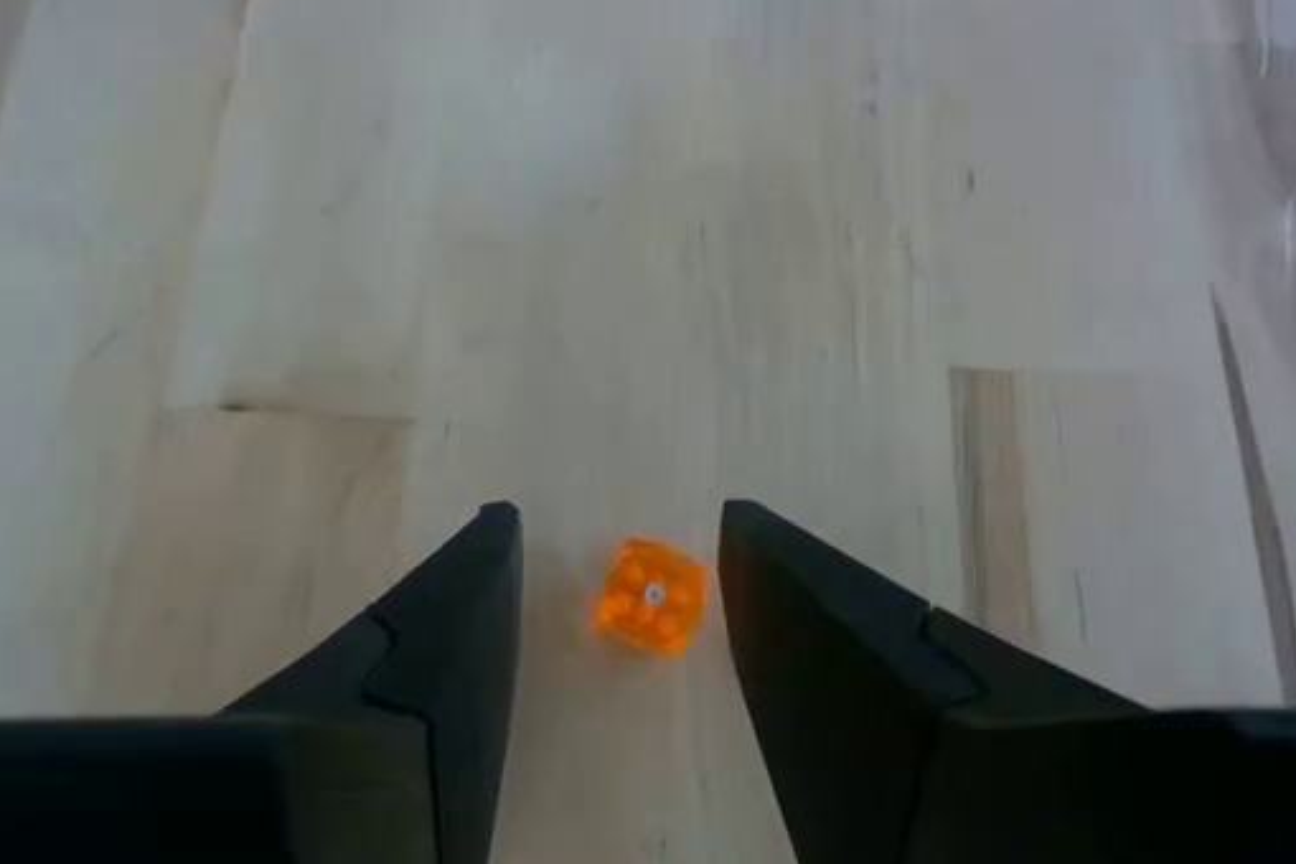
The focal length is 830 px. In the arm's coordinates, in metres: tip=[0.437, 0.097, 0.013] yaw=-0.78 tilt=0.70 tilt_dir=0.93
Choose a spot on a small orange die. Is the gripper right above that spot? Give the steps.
Small orange die: pixel (649, 595)
Spot straight below the gripper: (642, 564)
Error right in the picture ~ 0.001 m
Error up in the picture ~ -0.004 m
Picture right, in the arm's axes = (cos(yaw), sin(yaw)) = (cos(-0.78), sin(-0.78)) = (0.711, -0.703)
Picture up, in the arm's axes = (-sin(yaw), cos(yaw)) = (0.703, 0.711)
Move = error right * picture right + error up * picture up = 0.001 * (0.711, -0.703) + (-0.004) * (0.703, 0.711) = (-0.002, -0.004) m
Goal = tip + move = (0.437, 0.097) + (-0.002, -0.004) = (0.435, 0.093) m
Distance to move = sqrt((-0.002)**2 + (-0.004)**2) = 0.004 m
Lined up (within 0.02 m)? 0.004 < 0.02, so yes
